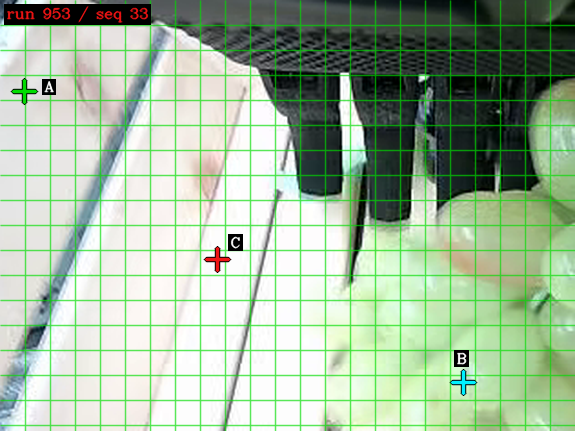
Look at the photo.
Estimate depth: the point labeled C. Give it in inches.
It's 10.3 inches away.
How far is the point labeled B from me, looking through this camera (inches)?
The camera is 4.7 inches from the point labeled B.
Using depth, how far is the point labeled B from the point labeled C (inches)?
Close to 6.3 inches.
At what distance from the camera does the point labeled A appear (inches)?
I'd estimate 12.4 inches.
